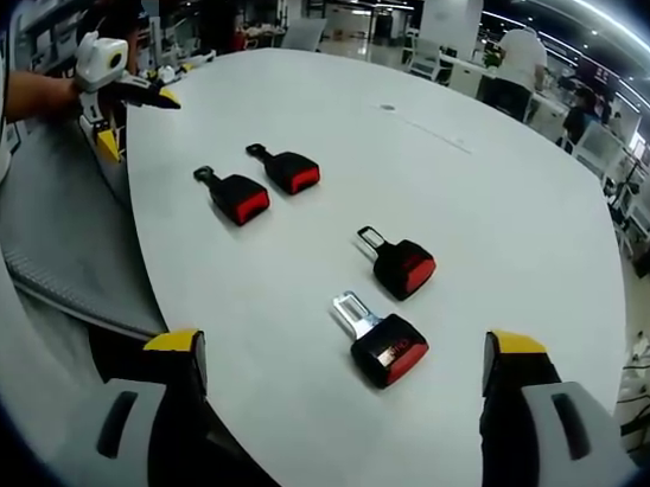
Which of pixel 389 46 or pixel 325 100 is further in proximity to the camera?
pixel 389 46

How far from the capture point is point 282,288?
0.784 feet

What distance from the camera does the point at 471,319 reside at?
0.220m

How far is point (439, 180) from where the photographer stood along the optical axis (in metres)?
0.385

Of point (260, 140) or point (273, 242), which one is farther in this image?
point (260, 140)

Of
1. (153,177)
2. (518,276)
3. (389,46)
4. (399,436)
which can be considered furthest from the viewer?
(389,46)

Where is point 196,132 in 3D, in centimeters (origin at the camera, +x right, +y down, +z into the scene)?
(-29.3, -24.6, 47.5)

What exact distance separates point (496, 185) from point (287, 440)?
51.2cm

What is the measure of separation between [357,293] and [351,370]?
0.252 ft

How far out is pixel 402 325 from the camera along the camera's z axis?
0.188 metres

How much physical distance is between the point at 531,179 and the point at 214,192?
66.9cm

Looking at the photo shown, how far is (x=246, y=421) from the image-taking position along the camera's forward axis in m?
0.154

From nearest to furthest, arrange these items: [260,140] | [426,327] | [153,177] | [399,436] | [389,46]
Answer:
1. [399,436]
2. [426,327]
3. [153,177]
4. [260,140]
5. [389,46]

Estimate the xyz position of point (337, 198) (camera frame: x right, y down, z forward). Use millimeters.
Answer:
(17, -60, 334)

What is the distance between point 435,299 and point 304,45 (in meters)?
1.931

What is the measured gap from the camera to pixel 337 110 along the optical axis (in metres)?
0.567

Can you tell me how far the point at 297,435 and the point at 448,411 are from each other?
0.126 meters

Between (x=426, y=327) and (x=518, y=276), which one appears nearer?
(x=426, y=327)

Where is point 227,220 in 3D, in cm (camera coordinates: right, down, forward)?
(-12.1, -2.7, 29.5)

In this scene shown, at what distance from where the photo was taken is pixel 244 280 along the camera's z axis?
242 mm

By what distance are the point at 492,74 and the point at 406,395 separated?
288.5cm

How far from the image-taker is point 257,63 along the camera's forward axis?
1.017 metres

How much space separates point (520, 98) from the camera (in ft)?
5.181
